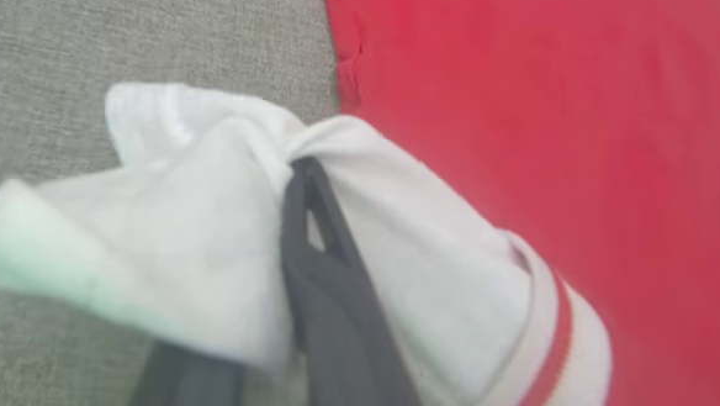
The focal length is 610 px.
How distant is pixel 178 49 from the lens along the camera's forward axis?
17.1cm

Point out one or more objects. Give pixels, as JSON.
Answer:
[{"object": "garment", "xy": [212, 232]}]

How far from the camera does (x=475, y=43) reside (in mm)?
223

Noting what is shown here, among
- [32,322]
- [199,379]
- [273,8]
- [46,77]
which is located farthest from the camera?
[273,8]

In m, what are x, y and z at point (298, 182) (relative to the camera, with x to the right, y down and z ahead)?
(-0.009, -0.003, 0.093)

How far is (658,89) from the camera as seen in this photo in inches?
10.16

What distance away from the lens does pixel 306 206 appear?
0.09m

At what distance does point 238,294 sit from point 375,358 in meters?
0.02

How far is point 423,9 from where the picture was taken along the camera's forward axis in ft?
0.72

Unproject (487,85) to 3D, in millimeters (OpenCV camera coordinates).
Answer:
(45, -42, 215)

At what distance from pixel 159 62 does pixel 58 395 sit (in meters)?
0.09

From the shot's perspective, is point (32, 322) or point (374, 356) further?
point (32, 322)

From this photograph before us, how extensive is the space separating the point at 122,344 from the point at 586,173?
16.0cm

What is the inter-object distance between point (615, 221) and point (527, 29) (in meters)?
0.08

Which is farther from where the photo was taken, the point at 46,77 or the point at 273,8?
the point at 273,8

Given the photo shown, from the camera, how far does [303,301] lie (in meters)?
0.07

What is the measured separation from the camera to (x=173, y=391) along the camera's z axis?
0.06m

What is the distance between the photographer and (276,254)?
0.08m
